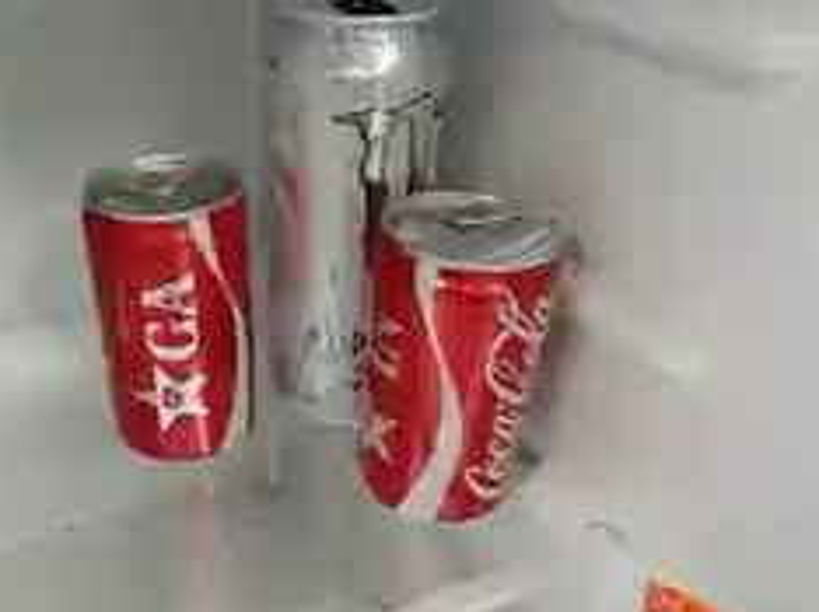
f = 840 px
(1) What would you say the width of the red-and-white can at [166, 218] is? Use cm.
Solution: 5.2 centimeters
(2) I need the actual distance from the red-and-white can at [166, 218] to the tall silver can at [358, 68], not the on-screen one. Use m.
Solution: 0.076 meters
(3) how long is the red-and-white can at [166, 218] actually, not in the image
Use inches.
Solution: 4.4 inches
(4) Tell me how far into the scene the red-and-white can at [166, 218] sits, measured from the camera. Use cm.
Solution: 26.7 centimeters
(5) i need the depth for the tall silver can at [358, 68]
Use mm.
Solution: 257 millimeters
